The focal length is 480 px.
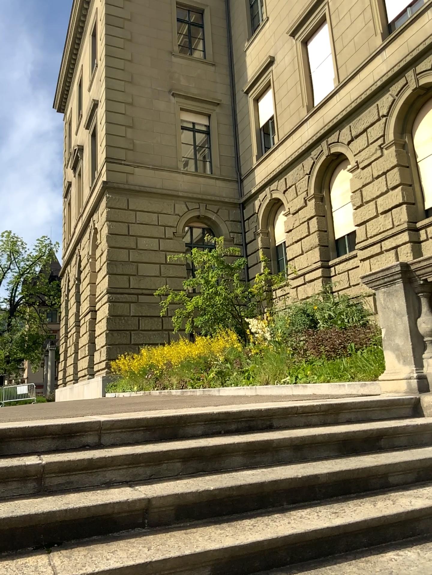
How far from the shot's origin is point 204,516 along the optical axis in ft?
6.97

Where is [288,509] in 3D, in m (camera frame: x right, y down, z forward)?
(0.33, 1.05, 2.20)

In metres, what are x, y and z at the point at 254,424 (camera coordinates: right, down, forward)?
(0.24, 0.89, 2.99)

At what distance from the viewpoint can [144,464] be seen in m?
2.41

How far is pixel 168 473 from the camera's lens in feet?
7.64

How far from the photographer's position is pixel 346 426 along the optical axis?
3057mm

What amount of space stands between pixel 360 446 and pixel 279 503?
2.76ft

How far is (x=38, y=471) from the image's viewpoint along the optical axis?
225cm

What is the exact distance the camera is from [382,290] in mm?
4164

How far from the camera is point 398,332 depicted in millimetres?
4051

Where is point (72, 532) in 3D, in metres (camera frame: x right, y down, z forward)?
(-0.58, 1.02, 1.95)

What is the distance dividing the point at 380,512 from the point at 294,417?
1001 millimetres

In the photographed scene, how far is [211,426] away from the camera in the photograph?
9.48 ft

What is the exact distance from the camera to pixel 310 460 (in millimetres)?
2646

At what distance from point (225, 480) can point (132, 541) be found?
1.84ft
